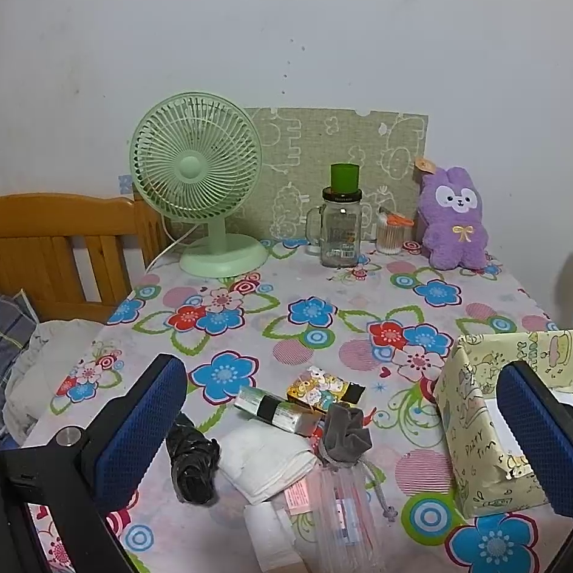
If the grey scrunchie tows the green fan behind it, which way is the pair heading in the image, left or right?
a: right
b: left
a

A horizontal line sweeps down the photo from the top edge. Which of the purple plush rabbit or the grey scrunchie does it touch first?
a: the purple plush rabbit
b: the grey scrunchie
a

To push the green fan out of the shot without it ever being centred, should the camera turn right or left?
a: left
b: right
b

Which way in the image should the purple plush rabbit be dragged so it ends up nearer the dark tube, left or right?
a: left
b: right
a

